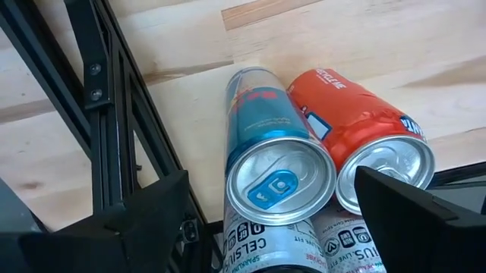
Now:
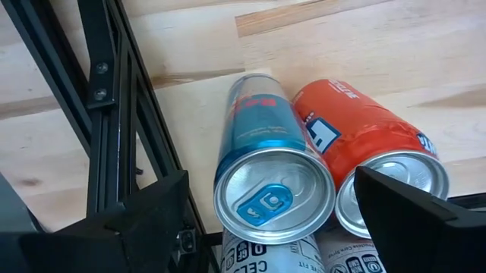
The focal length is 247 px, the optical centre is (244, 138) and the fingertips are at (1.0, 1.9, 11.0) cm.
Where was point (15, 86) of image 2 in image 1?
[8, 91]
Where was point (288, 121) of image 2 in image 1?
[289, 112]
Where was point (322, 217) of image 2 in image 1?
[324, 198]
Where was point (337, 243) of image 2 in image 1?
[330, 218]
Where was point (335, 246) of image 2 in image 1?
[328, 222]
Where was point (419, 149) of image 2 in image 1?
[406, 132]
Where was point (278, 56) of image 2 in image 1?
[265, 47]
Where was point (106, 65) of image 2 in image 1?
[99, 66]
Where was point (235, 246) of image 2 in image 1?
[236, 227]
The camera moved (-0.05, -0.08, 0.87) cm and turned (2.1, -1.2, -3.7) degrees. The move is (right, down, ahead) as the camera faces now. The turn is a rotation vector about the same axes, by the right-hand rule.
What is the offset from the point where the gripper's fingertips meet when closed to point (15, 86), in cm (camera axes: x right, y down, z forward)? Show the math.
Same point in image 1: (8, 91)
Lens distortion: small
Without the rotation = (8, 91) rotated by (-2.1, 1.2, 3.7) degrees = (22, 87)
Disparity in x = 22 − 15 = 7 px, too small to triangulate
Depth by eye ≈ 21.8 cm
Right of the camera ≈ -20.5 cm
Down from the camera ≈ -4.7 cm
Offset = (right, down, depth) − fingertips = (-20.5, -4.7, 21.8) − (1.0, 1.9, 11.0) = (-21.5, -6.6, 10.8) cm
Would the fingertips close on that exact spot? no
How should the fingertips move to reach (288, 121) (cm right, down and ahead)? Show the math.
Same point in image 1: (289, 112)
Lens distortion: small
Without the rotation = (289, 112) rotated by (-2.1, 1.2, 3.7) degrees = (296, 124)
Disparity in x = 296 − 288 = 8 px, too small to triangulate
Depth by eye ≈ 13.0 cm
Right of the camera = (x − centre x) × depth ÷ focal length = (288 − 244) × 13.0 ÷ 247 = 2.3 cm
Down from the camera = (y − centre y) × depth ÷ focal length = (121 − 138) × 13.0 ÷ 247 = -0.9 cm
Offset = (right, down, depth) − fingertips = (2.3, -0.9, 13.0) − (1.0, 1.9, 11.0) = (1.3, -2.8, 2.0) cm
Would the fingertips close on that exact spot? no
